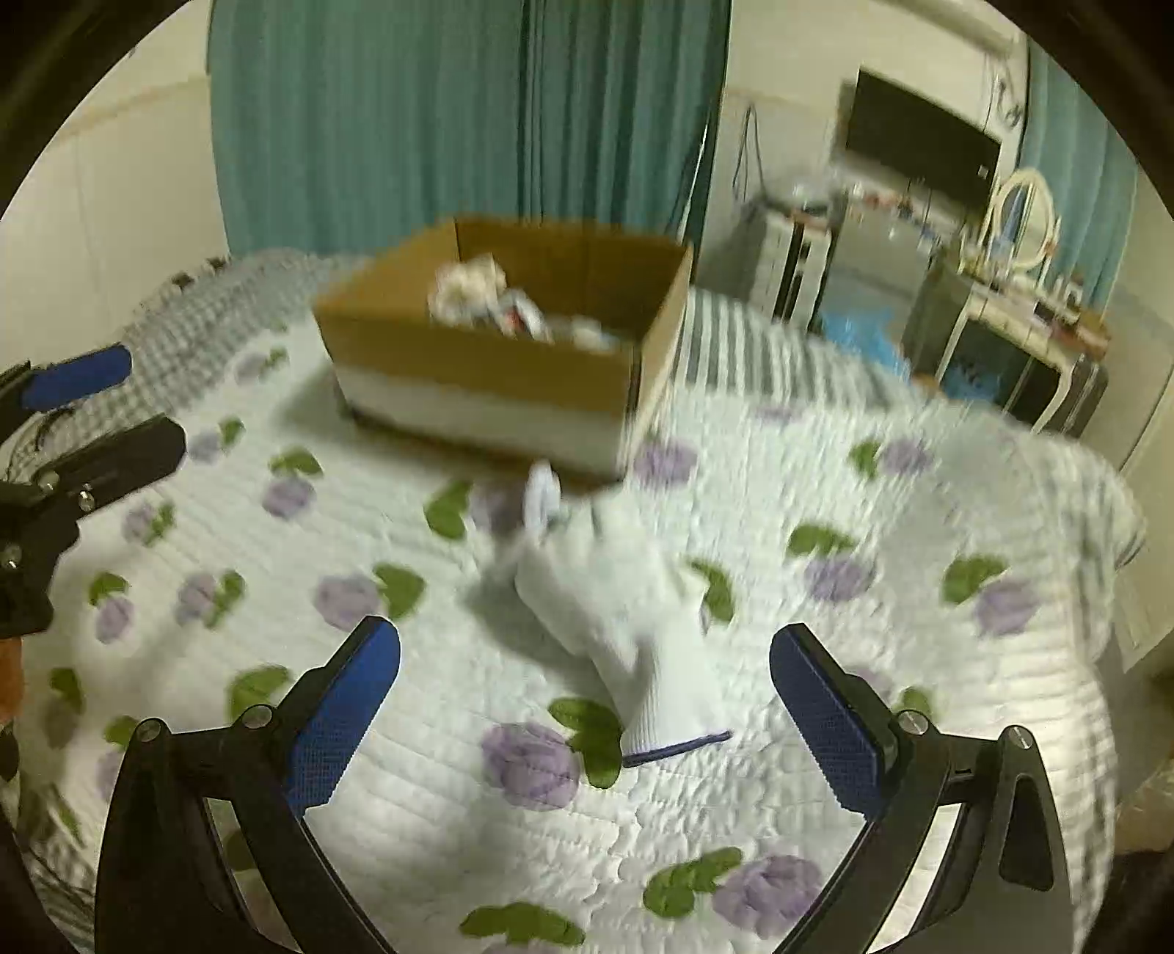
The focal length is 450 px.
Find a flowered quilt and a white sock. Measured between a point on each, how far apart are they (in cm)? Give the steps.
Flowered quilt: at (456, 830), depth ≈ 15.4 cm
White sock: at (632, 632), depth ≈ 18.5 cm
Gap across the image ≈ 12.0 cm
Depth gap = 18.5 - 15.4 = 3.1 cm
Total distance = sqrt(gap across the image^2 + depth gap^2) = sqrt(12.0^2 + 3.1^2) = 12.4 cm
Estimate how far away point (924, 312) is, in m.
1.443
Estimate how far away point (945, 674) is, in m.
0.166
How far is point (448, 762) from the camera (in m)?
0.174
